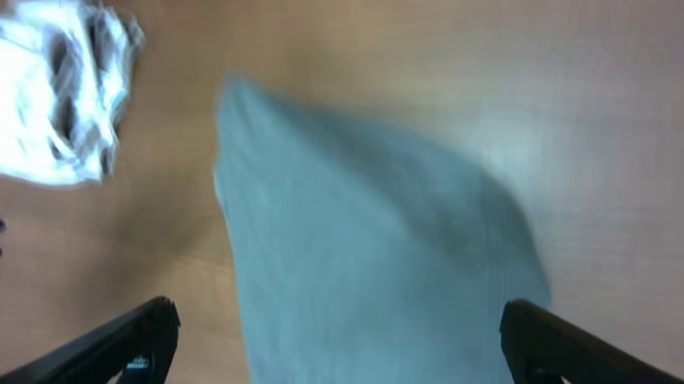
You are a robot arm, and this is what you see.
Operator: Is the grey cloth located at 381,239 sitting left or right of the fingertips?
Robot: right
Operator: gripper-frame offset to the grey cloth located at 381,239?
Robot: right by 4.3 cm / down by 13.0 cm / forward by 24.4 cm
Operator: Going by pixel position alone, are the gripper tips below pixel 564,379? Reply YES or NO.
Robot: NO
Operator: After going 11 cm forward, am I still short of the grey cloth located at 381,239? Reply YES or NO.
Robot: YES
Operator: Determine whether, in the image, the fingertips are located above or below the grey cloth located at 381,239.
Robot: below
